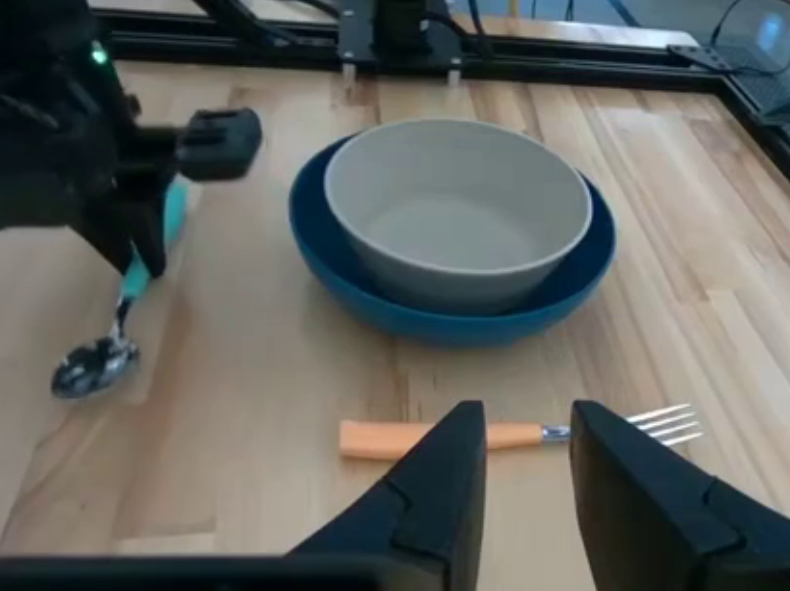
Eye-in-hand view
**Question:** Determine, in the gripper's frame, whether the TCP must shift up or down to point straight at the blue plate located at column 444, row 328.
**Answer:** It's down.

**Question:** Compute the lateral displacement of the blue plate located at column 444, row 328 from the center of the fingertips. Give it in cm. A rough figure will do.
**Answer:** About 3 centimetres to the left.

